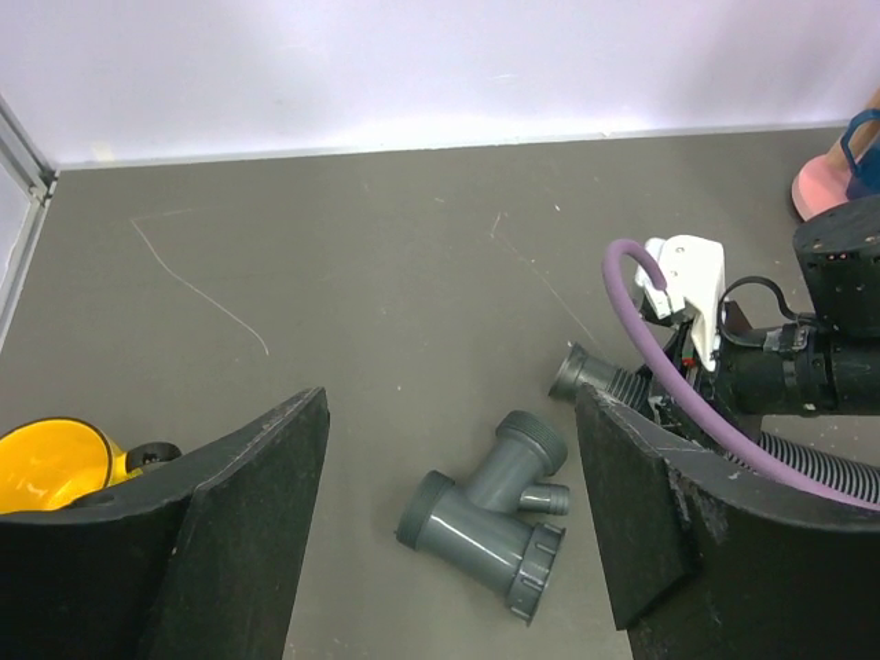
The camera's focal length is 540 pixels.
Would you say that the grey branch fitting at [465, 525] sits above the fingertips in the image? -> No.
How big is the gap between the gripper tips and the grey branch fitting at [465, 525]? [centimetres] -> The gap is 24.6 cm.
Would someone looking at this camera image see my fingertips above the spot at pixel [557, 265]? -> No.
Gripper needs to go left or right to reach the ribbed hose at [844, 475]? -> Right, judging by the image.
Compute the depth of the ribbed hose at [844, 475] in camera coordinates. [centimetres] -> About 41.6 cm from the camera.
